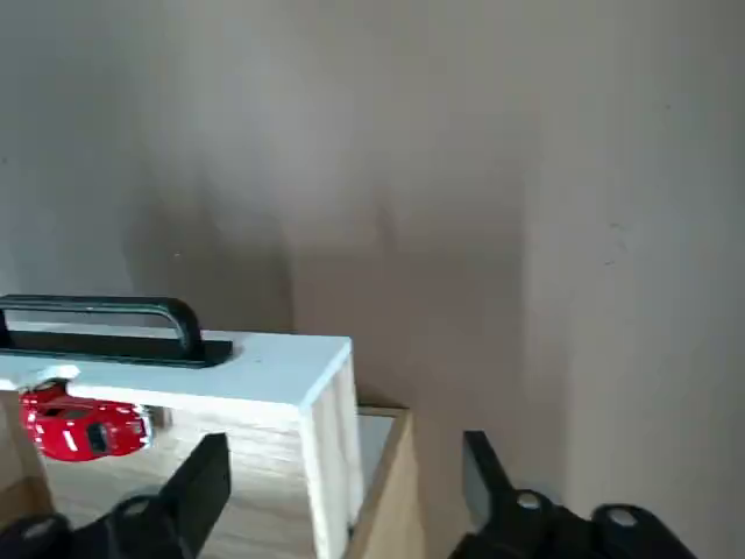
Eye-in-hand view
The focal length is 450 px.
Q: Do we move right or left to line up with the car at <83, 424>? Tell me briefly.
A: Going by the photo, left.
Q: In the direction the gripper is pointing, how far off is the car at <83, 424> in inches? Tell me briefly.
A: Approximately 4.0 inches.
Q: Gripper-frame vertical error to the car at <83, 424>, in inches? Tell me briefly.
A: It's 1.6 inches down.
